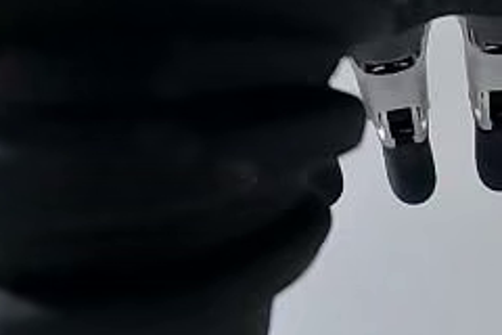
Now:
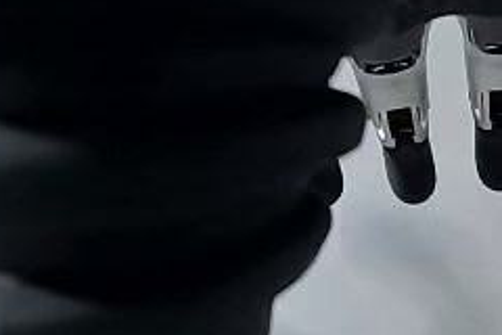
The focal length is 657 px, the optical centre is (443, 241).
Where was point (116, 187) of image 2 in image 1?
on the gripper
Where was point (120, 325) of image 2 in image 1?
on the gripper
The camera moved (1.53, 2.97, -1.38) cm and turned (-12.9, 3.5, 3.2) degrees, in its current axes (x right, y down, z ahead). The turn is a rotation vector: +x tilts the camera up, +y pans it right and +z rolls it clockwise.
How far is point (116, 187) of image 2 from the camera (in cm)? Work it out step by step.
In image 1: it moves with the camera, so can't triangulate
Depth ~ 5.2 cm
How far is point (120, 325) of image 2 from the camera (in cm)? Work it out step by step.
In image 1: it moves with the camera, so can't triangulate
Depth ~ 5.6 cm
